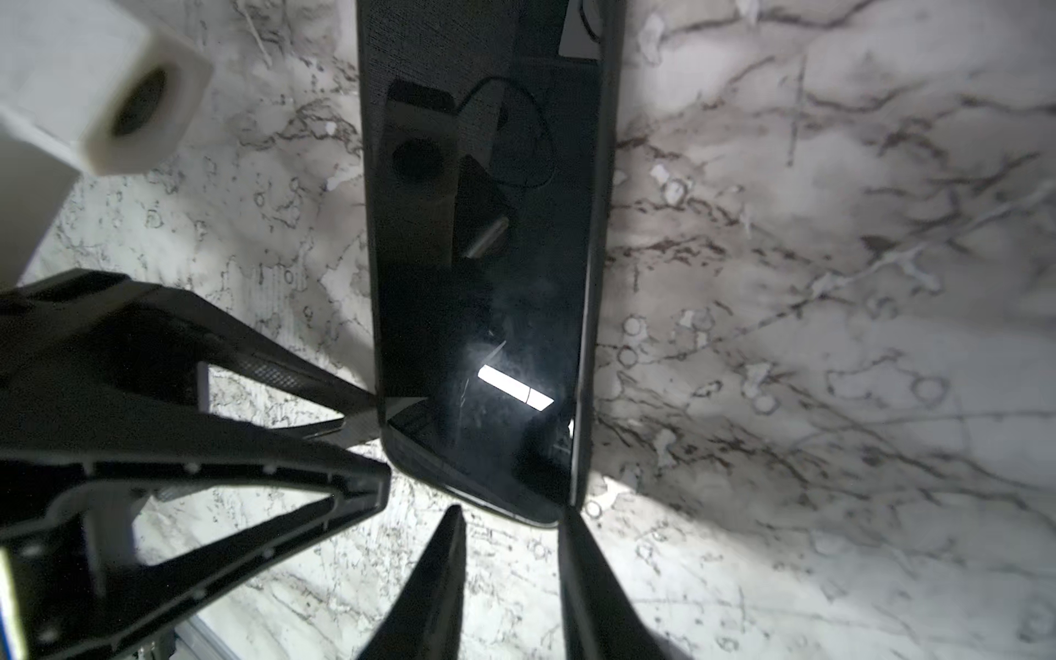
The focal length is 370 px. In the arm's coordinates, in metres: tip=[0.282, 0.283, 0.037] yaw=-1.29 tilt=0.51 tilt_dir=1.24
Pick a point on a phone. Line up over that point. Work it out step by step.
Phone: at (489, 83)
Going straight down, the gripper lands at: (537, 481)
Gap right in the image ≈ -0.013 m
Gap up in the image ≈ 0.106 m
Image right, in the arm's axes = (cos(yaw), sin(yaw)) = (cos(-1.29), sin(-1.29)) = (0.277, -0.961)
Image up, in the arm's axes = (-sin(yaw), cos(yaw)) = (0.961, 0.277)
Move = gap right · image right + gap up · image up = -0.013 · (0.277, -0.961) + 0.106 · (0.961, 0.277) = (0.098, 0.042) m
New position = tip + move = (0.282, 0.283) + (0.098, 0.042) = (0.380, 0.325) m
Length of the move = √(0.098² + 0.042²) = 0.107 m
Lined up to begin with (within 0.02 m)? 0.107 ≥ 0.02, so no
